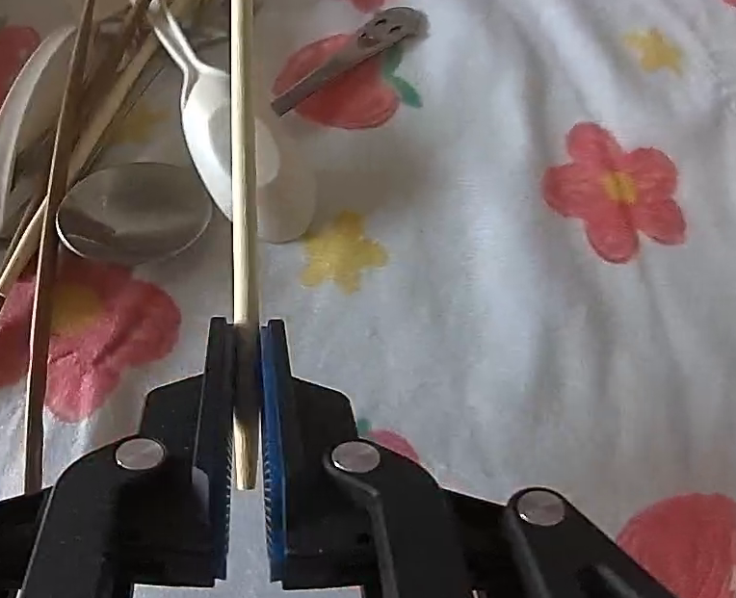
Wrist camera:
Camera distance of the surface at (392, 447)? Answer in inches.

6.0 inches

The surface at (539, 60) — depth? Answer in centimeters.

21.5 centimeters

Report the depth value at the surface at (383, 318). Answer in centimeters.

16.8 centimeters

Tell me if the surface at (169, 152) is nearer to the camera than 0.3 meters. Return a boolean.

true

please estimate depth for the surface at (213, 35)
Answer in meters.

0.215 meters

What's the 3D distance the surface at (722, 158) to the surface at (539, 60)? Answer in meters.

0.085 meters

